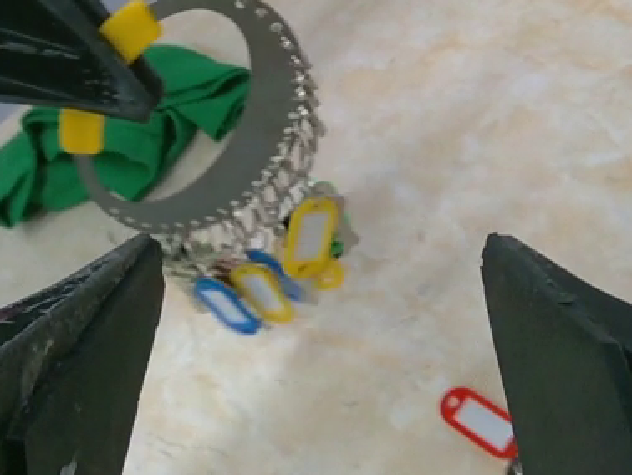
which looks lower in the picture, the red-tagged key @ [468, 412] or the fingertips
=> the red-tagged key @ [468, 412]
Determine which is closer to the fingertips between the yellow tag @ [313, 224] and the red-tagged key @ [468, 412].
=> the yellow tag
